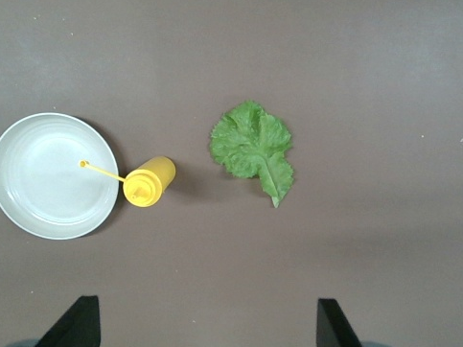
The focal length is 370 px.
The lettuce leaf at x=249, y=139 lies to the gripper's right.
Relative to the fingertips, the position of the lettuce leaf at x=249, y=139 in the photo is higher.
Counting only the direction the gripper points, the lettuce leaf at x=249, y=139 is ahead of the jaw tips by 0.41m.
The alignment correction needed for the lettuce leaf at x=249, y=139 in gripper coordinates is 0.04m right and 0.06m up.
